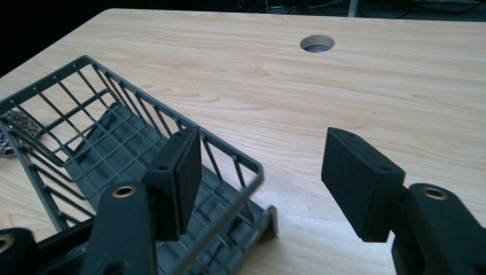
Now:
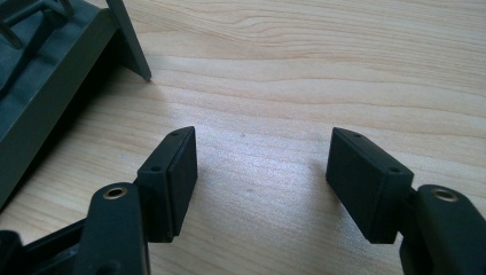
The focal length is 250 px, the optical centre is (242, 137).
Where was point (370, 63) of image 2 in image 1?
hidden
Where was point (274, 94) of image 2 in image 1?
[360, 254]
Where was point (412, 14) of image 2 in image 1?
[472, 182]
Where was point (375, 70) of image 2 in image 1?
hidden
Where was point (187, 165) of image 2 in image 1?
on the gripper
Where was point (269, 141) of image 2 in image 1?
out of view
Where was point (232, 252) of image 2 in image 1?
out of view
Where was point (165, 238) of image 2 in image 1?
on the gripper
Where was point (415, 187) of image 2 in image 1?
on the gripper
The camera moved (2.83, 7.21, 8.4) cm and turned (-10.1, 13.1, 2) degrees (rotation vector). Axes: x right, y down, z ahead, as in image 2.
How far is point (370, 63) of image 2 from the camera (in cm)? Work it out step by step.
Match in image 1: hidden, so can't triangulate
Estimated depth ≈ 13.9 cm
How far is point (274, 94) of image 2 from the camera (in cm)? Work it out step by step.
Match in image 1: (360, 254)
Lens distortion: small
With the camera's turn undone = (360, 254) rotated by (10.1, -13.1, -2) degrees = (294, 195)
Parallax in y = 195 - 94 = 101 px
Pixels from centre = 195 - 137 = 58 px
Depth = (focal length * move down - pixels from centre * move ahead) / parallax = (250 * 7.21 - 58 * 8.4) / 101 = (1802.5 - 487.2) / 101 = 1315.3 / 101 = 13.0 cm
